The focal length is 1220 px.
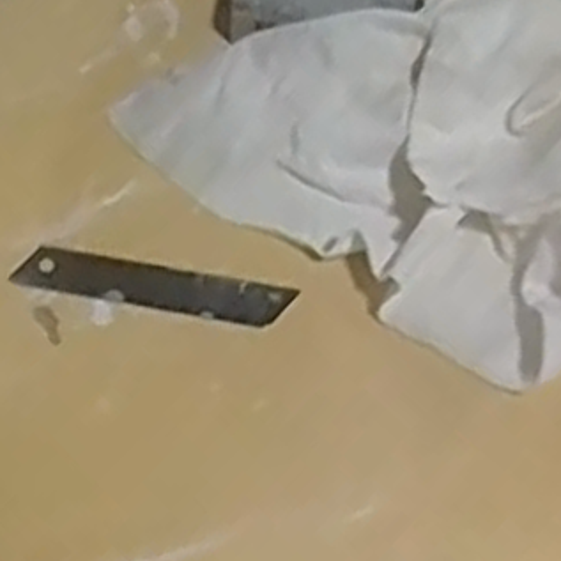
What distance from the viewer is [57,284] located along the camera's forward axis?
0.440 metres

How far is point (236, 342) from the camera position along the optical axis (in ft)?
1.412

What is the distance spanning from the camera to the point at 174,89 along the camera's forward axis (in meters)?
0.466

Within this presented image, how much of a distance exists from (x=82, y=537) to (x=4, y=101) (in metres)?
0.175

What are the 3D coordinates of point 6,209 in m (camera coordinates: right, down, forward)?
(-0.102, -0.026, 0.450)

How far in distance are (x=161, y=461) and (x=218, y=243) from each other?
8.3 centimetres

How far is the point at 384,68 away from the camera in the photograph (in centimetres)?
43.4

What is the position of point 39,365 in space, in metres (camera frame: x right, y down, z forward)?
(-0.085, 0.030, 0.426)

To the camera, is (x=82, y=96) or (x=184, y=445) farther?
(x=82, y=96)

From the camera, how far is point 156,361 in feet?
1.404

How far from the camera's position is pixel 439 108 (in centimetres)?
43.4

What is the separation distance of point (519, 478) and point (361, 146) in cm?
12.9

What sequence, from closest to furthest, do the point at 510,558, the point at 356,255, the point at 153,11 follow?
the point at 510,558 < the point at 356,255 < the point at 153,11

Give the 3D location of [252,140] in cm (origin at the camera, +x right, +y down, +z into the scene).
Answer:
(-1.1, -5.1, 44.7)

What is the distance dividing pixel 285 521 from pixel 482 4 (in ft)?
0.621

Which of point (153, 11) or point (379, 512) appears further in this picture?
point (153, 11)

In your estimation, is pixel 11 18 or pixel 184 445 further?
pixel 11 18

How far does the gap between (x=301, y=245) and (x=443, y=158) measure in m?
0.059

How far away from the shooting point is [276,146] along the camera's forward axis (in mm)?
445

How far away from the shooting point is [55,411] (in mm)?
418

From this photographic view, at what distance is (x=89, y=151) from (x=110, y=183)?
0.017 m

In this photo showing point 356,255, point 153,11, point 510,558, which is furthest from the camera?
point 153,11

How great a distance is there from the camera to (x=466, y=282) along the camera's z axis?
1.444 ft
